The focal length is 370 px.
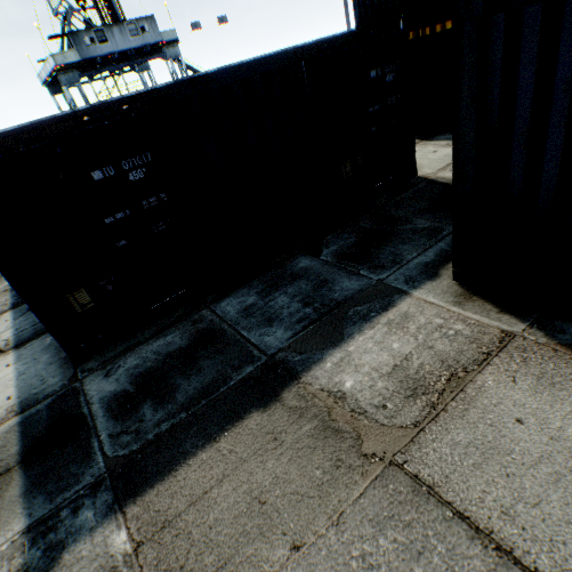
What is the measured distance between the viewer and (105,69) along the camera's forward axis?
32372 mm

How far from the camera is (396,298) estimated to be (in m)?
4.86

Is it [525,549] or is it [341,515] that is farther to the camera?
[341,515]

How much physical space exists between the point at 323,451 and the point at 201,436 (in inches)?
52.3

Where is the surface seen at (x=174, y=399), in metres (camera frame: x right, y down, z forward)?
(-1.33, 1.37, 4.35)

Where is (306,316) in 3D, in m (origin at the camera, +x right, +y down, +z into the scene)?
(0.30, 0.44, 5.04)

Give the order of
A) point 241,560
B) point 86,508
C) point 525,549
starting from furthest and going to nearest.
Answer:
point 86,508 → point 241,560 → point 525,549

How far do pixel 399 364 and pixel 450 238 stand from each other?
291 cm

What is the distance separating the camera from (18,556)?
10.4 feet

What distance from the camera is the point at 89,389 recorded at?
4929 millimetres

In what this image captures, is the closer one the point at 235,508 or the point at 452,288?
the point at 235,508

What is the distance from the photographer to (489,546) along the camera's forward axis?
2312 millimetres

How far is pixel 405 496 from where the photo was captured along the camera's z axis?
2.72m

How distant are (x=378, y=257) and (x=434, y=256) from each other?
2.80 ft

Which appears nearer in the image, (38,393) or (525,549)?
(525,549)

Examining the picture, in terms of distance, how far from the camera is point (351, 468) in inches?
119

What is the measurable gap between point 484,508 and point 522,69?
3.62 metres

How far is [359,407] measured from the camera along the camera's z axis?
354 centimetres

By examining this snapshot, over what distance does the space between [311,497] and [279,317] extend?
2.63 meters

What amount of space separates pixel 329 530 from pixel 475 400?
5.72ft

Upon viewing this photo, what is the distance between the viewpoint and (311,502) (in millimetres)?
2875

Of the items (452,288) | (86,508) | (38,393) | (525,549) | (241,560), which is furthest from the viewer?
(38,393)

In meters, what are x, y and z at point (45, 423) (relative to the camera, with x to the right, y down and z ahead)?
(-3.00, 1.73, 4.60)
